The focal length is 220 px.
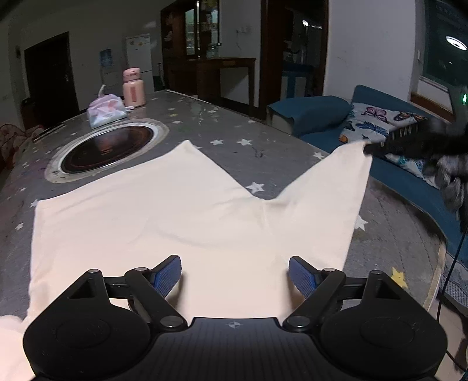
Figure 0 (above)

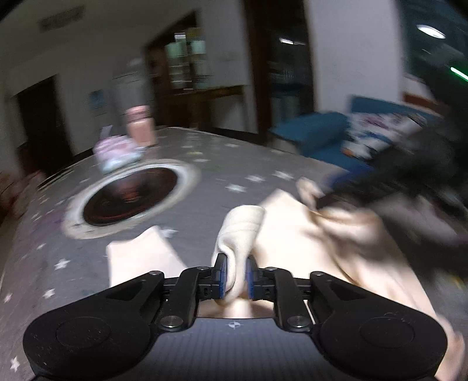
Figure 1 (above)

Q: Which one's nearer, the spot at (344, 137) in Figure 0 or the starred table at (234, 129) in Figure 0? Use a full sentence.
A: Between the spot at (344, 137) in Figure 0 and the starred table at (234, 129) in Figure 0, the one that comes first in depth is the starred table at (234, 129) in Figure 0.
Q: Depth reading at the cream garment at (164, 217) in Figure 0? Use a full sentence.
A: From the lens, the cream garment at (164, 217) in Figure 0 is about 22.8 cm away.
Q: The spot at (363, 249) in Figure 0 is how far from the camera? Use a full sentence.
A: The z-distance from the camera to the spot at (363, 249) in Figure 0 is 19.7 cm.
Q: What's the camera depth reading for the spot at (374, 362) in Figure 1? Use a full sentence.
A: The spot at (374, 362) in Figure 1 has a depth from the camera of 3.5 cm.
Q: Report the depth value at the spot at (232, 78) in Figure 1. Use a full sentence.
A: In camera coordinates, the spot at (232, 78) in Figure 1 has a depth of 236.2 cm.
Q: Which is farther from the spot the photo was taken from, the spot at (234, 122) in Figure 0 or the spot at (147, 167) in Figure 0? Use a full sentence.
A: Comparing the spot at (147, 167) in Figure 0 and the spot at (234, 122) in Figure 0, the more distant object is the spot at (234, 122) in Figure 0.
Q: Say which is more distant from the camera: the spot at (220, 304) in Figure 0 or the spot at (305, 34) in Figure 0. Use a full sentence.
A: Between the spot at (220, 304) in Figure 0 and the spot at (305, 34) in Figure 0, the greater distance from the camera belongs to the spot at (305, 34) in Figure 0.
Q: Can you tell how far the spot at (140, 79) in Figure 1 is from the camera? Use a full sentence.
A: Measured from the camera, the spot at (140, 79) in Figure 1 is 375.8 cm away.
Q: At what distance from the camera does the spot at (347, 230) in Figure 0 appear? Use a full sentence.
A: The estimated depth of the spot at (347, 230) in Figure 0 from the camera is 21.2 cm.
